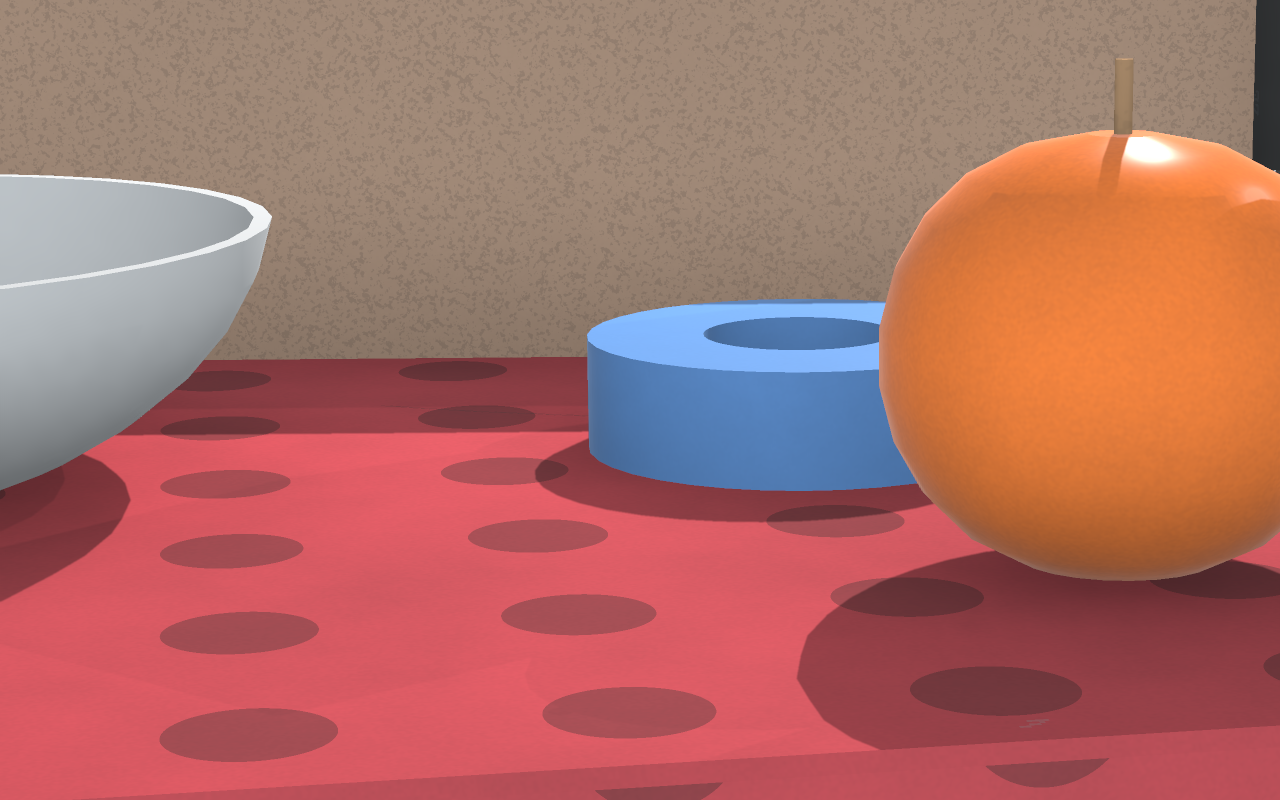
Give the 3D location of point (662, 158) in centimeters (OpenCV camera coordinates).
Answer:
(0.4, -4.7, 58.5)

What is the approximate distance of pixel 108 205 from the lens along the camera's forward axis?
0.542 metres

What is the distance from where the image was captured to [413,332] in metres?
0.593

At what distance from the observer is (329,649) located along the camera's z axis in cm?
38.9

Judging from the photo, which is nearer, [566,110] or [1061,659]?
[1061,659]

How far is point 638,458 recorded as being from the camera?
48.7cm

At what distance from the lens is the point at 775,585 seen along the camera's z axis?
0.418 meters

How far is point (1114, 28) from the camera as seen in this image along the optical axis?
57.8 cm

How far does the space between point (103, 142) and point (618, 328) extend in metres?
0.131

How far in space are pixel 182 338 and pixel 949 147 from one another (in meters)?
0.184

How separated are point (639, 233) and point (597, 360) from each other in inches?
3.79

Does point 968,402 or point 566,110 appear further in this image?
point 566,110

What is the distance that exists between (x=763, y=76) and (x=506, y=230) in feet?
0.191

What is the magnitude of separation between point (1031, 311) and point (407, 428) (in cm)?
16.6

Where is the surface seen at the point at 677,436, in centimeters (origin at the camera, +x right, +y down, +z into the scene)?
(0.6, 0.6, 48.0)

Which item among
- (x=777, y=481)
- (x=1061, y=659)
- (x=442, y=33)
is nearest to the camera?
(x=1061, y=659)

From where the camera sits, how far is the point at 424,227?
58.9cm

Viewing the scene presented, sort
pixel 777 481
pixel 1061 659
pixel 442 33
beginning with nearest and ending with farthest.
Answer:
1. pixel 1061 659
2. pixel 777 481
3. pixel 442 33

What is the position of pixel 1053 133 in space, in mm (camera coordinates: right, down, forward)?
(80, -51, 582)

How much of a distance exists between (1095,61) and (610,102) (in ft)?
0.307

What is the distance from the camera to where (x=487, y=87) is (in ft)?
1.913

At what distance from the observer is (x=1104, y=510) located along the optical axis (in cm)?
39.4

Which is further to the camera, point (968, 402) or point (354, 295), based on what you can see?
point (354, 295)
